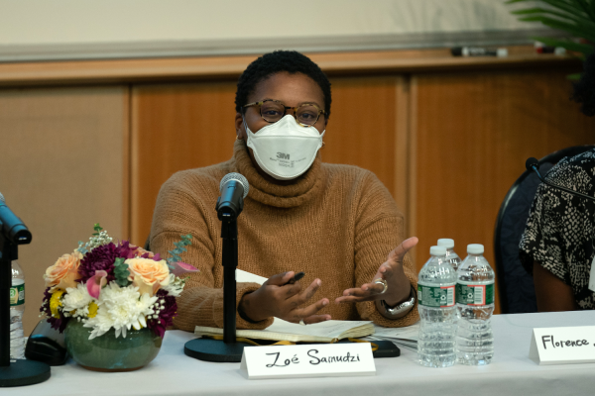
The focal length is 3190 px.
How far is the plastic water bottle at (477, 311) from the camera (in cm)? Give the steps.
Edge pixels: (475, 243), (475, 365)
Real span ≈ 21.0 cm
Apparent span = 365 - 243 = 122 px
Distance = focal length · real span / apparent span = 3190 · 21.0 / 122 = 549.1 cm
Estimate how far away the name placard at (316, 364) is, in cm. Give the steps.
Edge pixels: (240, 363), (373, 358)
Real span ≈ 22.4 cm
Apparent span = √((373 - 240)² + (363 - 358)²) = 133 px
Distance = focal length · real span / apparent span = 3190 · 22.4 / 133 = 537.3 cm
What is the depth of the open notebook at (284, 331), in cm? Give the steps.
Edge pixels: (195, 327), (373, 332)
Real span ≈ 31.3 cm
Apparent span = √((373 - 195)² + (332 - 327)²) = 178 px
Distance = focal length · real span / apparent span = 3190 · 31.3 / 178 = 560.9 cm
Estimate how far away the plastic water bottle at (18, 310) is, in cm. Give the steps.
Edge pixels: (17, 261), (17, 359)
Real span ≈ 16.8 cm
Apparent span = 359 - 261 = 98 px
Distance = focal length · real span / apparent span = 3190 · 16.8 / 98 = 546.9 cm
